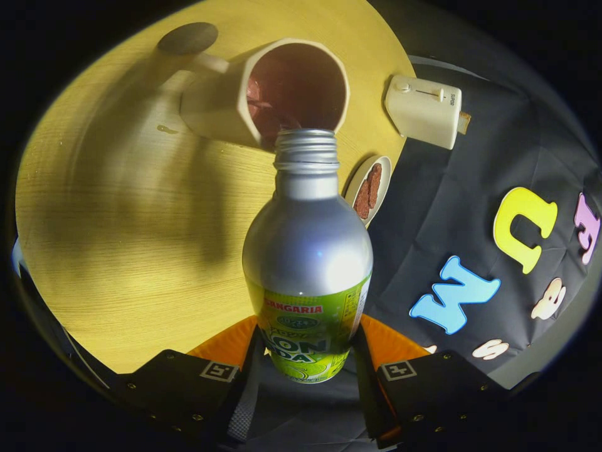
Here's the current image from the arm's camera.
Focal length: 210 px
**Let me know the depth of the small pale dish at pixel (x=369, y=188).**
Roughly 474 millimeters.

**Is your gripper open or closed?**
Closed around the bottle.

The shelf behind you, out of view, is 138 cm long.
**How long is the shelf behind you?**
The shelf behind me is 138 cm long.

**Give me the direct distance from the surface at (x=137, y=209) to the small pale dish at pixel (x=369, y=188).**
Roughly 466 millimeters.

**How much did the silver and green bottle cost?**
Can't tell from the photo.

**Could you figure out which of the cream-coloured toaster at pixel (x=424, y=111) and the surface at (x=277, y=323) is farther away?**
The cream-coloured toaster at pixel (x=424, y=111).

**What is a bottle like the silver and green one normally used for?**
Holding a drink.

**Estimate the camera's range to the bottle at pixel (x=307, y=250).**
Roughly 75 millimeters.

